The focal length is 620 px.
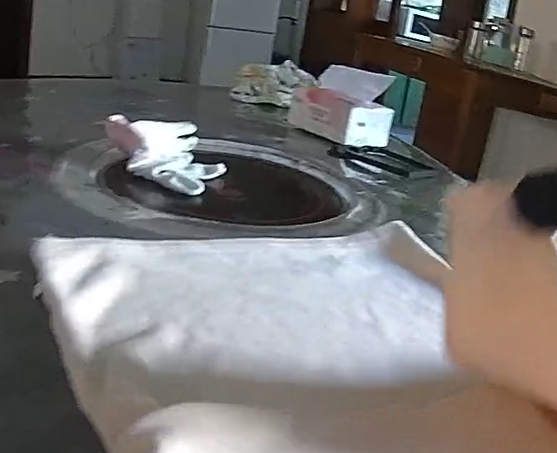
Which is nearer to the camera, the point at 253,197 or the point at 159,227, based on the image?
the point at 159,227

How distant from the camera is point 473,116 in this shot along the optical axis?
189.7 centimetres

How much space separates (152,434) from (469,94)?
72.93 inches

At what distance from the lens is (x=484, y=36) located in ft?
7.541

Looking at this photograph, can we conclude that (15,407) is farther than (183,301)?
No

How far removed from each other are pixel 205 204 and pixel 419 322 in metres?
0.228

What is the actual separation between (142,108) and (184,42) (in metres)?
3.717

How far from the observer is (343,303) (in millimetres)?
374

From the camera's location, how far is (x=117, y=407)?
24.2 centimetres

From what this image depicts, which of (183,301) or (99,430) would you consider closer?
(99,430)

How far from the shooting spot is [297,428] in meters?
0.245

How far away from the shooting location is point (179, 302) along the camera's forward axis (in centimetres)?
33.7

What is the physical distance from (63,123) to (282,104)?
39.7 cm

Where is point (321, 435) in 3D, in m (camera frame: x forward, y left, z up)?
(0.243, -0.018, -0.085)

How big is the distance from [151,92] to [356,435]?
84.5 centimetres

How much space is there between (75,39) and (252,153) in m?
3.976

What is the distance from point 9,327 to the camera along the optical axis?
29.7 centimetres

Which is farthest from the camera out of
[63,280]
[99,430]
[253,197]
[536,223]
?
[253,197]

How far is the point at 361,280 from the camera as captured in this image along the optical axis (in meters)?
0.410

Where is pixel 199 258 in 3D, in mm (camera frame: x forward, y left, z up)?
(394, 50, -20)

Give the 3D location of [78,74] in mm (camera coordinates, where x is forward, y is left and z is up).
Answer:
(4300, 1432, 1151)

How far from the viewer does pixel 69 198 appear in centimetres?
48.9

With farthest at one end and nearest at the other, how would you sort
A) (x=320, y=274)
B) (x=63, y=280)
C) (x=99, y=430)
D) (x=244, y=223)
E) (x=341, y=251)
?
(x=244, y=223), (x=341, y=251), (x=320, y=274), (x=63, y=280), (x=99, y=430)
